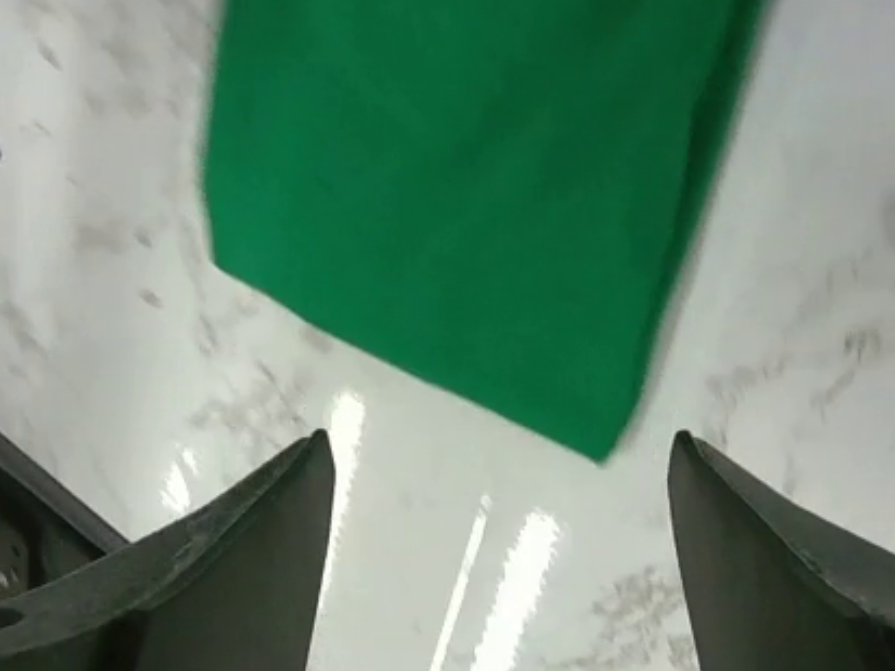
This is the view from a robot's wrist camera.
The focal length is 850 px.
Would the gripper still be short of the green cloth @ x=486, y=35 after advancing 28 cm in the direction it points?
Nope.
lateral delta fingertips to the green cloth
Left: 0.3 cm.
